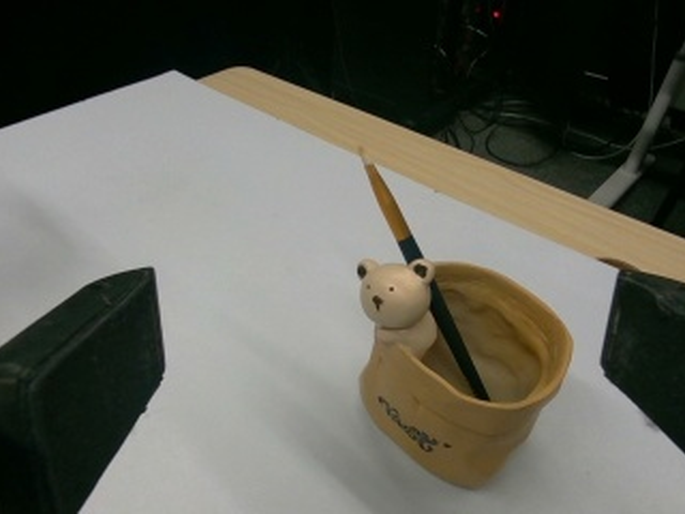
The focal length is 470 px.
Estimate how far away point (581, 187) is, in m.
1.49
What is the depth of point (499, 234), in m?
0.35
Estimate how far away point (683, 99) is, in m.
1.28
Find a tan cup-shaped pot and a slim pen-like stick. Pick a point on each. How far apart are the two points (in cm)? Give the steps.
Tan cup-shaped pot: pixel (457, 433), depth: about 18.2 cm
Slim pen-like stick: pixel (448, 322), depth: about 22.0 cm
Gap in the image plane: about 3.9 cm
Depth gap = 22.0 - 18.2 = 3.8 cm
Distance = sqrt(gap in the image plane^2 + depth gap^2) = sqrt(3.9^2 + 3.8^2) = 5.4 cm
